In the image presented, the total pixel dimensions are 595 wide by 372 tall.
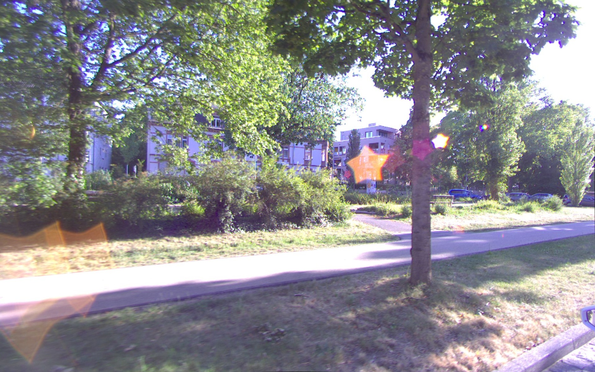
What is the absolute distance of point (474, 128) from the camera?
31130mm

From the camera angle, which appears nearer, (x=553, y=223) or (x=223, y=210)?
(x=223, y=210)

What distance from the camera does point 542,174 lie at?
154 ft

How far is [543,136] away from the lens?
4440 cm

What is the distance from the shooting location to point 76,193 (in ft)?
23.7

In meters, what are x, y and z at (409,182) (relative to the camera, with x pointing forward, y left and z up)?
(4.14, -1.49, 0.07)

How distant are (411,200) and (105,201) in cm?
622

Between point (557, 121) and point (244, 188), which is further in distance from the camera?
point (557, 121)

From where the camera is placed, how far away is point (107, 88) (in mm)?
6201

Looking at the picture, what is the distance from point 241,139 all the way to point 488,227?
9.19m

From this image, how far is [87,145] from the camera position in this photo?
773 cm

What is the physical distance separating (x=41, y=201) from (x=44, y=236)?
1105 millimetres

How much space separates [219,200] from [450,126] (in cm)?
5613

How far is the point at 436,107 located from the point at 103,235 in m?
7.34

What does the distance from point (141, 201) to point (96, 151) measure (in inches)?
1801

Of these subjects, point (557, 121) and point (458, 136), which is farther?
point (557, 121)

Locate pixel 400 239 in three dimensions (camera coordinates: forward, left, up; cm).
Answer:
(757, -251, -122)

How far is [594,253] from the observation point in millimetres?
7052

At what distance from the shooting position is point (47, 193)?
552cm

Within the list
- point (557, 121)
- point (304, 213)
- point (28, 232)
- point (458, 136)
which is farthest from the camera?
point (557, 121)

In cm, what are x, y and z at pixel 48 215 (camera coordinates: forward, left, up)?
(679, 560, -58)

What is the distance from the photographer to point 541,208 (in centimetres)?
1940

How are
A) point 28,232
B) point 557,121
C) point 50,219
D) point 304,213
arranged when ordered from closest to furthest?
1. point 28,232
2. point 50,219
3. point 304,213
4. point 557,121
